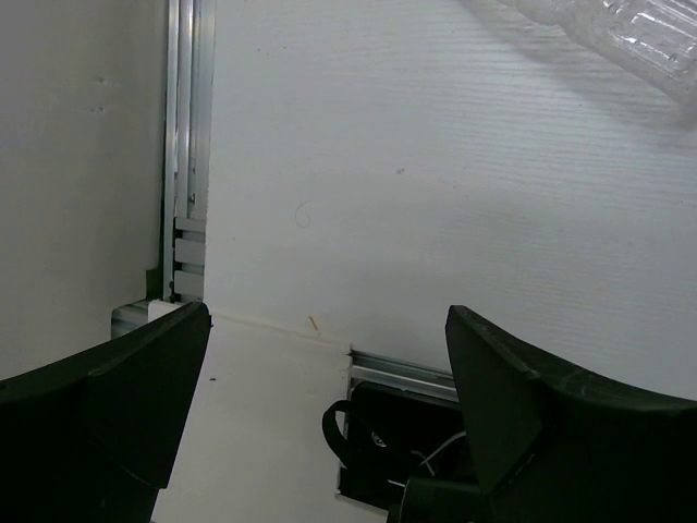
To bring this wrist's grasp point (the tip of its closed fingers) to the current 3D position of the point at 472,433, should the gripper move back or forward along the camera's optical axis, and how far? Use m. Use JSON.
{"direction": "back", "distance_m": 0.031}

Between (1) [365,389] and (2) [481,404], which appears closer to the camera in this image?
(2) [481,404]

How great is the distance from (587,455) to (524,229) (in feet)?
0.735

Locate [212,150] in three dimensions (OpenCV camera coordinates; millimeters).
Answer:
(-100, -90, 334)

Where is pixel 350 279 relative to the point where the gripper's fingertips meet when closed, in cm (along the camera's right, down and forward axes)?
(1.3, -0.7, 16.3)

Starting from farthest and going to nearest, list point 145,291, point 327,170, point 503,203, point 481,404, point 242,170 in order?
point 145,291 → point 242,170 → point 327,170 → point 503,203 → point 481,404

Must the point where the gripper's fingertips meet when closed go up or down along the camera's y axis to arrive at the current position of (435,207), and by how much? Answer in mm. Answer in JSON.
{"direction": "up", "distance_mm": 55}

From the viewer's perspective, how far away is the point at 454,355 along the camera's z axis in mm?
138

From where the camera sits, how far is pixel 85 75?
1.059 feet

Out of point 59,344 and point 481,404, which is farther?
point 59,344

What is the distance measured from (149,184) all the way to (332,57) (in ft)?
0.703

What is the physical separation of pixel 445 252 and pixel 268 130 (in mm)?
156

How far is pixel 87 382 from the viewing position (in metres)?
0.081

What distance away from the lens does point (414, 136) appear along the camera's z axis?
27.9cm

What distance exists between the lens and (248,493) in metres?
0.371

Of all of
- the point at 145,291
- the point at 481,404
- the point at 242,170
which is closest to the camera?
the point at 481,404

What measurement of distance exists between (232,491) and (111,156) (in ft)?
1.013

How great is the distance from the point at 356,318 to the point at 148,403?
0.715 ft

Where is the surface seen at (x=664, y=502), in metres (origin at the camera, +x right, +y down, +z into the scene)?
(0.040, 0.029, 0.053)

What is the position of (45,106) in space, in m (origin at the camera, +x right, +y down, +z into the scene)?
(-0.210, -0.113, 0.301)

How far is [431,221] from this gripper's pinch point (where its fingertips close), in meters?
0.157

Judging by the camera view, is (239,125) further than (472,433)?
Yes

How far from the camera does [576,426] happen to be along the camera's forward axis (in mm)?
66

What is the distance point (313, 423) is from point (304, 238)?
0.146 meters

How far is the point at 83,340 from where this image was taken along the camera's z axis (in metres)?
0.367

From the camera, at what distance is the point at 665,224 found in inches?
9.48

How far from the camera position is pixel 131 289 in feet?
1.323
